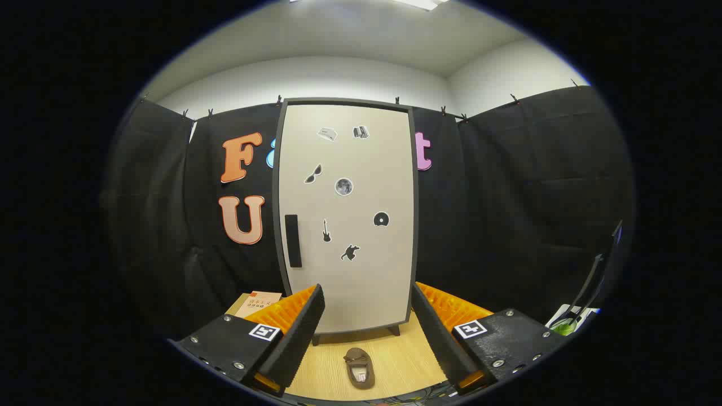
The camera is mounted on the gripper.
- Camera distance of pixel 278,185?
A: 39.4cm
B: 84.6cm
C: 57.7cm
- A
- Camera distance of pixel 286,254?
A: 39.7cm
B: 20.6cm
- A
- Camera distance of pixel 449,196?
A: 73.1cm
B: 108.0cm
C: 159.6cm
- B
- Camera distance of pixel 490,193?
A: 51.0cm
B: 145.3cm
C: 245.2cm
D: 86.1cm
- D
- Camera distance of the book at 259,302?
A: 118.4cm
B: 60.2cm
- B
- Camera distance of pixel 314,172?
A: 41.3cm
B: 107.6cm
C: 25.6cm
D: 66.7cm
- A
